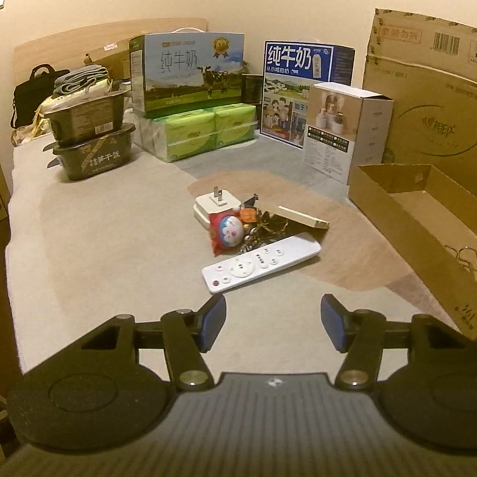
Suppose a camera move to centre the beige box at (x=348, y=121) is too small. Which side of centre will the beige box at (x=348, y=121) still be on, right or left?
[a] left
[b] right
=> b
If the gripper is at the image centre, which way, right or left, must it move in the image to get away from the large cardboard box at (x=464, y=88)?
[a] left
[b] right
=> a
